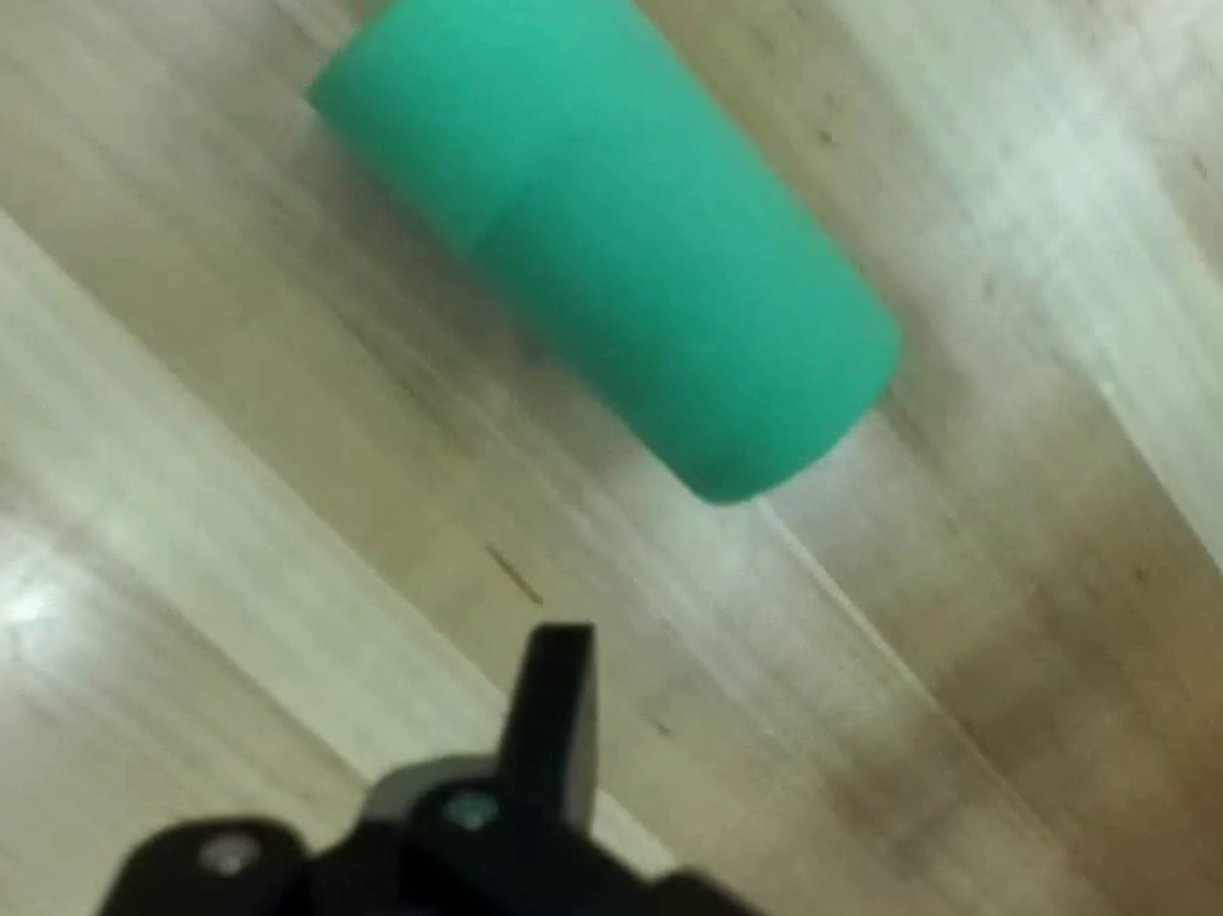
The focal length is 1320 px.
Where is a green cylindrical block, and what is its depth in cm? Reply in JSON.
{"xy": [511, 96], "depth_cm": 15.0}
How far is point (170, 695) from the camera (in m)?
0.207
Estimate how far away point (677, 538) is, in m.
0.212
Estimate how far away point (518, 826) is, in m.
0.111
